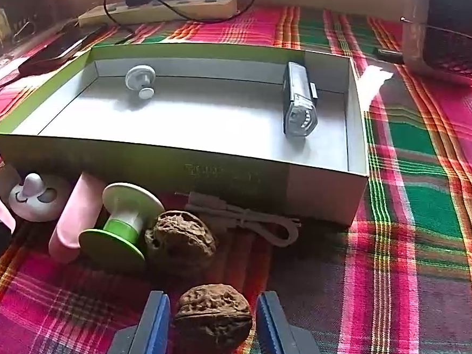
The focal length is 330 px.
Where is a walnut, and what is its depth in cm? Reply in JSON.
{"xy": [213, 319], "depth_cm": 11.3}
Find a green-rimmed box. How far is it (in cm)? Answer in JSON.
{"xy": [210, 128], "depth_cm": 22.5}
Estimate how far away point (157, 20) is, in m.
0.432
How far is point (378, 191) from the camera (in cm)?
17.8
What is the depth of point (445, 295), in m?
0.131
